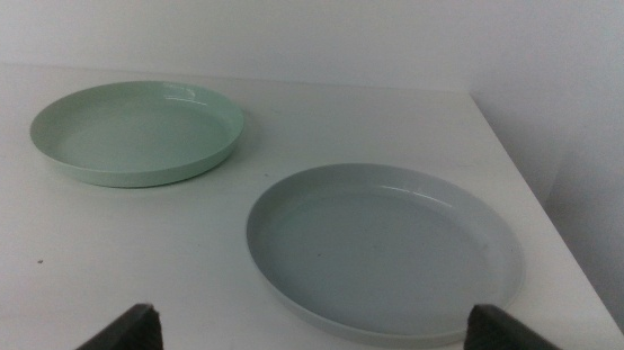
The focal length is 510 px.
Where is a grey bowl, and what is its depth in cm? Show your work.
Position in the image: (380, 242)
Opposite edges: (246, 233), (522, 272)
Size in pixels = √((522 - 246)² + (272 - 233)²) = 279 px
Physical size ≈ 19.1 cm
Depth = focal length × physical size / size in pixels = 510 × 19.1 / 279 = 34.9 cm
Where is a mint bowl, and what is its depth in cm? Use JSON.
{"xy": [137, 129], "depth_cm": 50.8}
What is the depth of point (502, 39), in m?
0.60
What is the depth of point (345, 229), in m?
0.39
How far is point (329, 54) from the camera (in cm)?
61.2
